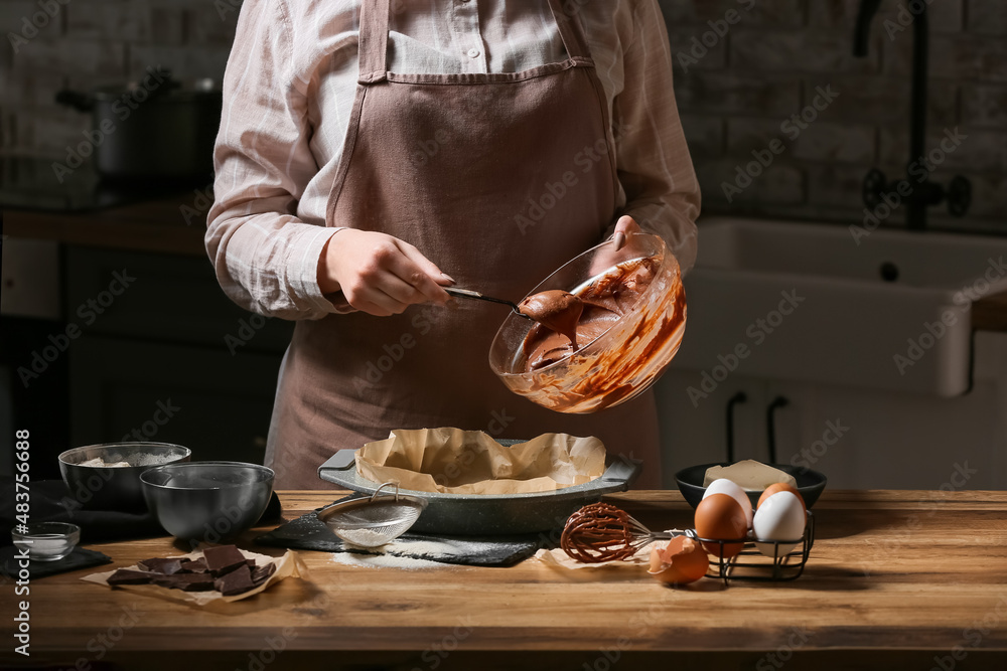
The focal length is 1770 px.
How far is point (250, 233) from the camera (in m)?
1.909
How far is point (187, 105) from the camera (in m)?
3.092
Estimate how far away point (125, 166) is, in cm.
310.5
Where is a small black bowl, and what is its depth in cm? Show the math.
Pixel: (798, 472)
Edges: (675, 480), (824, 482)
Size in the image = √((824 - 675)² + (482 - 480)²) = 149 px
True size ≈ 14.2 cm
Distance = focal length × true size / size in the image = 1770 × 14.2 / 149 = 168.7 cm
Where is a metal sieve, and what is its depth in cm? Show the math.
Pixel: (373, 517)
Edges: (326, 525), (426, 506)
Size in the image = √((426 - 326)² + (525 - 506)²) = 102 px
True size ≈ 9.2 cm
Distance = focal length × true size / size in the image = 1770 × 9.2 / 102 = 159.6 cm
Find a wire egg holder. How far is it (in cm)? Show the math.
Pixel: (749, 549)
Edges: (710, 560), (810, 552)
Size in the image = √((810 - 710)² + (560 - 552)²) = 100 px
True size ≈ 8.8 cm
Distance = focal length × true size / size in the image = 1770 × 8.8 / 100 = 155.8 cm
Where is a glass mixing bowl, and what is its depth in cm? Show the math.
Pixel: (614, 346)
Edges: (520, 394), (679, 272)
Size in the image = √((679 - 520)² + (394 - 272)²) = 200 px
True size ≈ 19.1 cm
Distance = focal length × true size / size in the image = 1770 × 19.1 / 200 = 169.0 cm
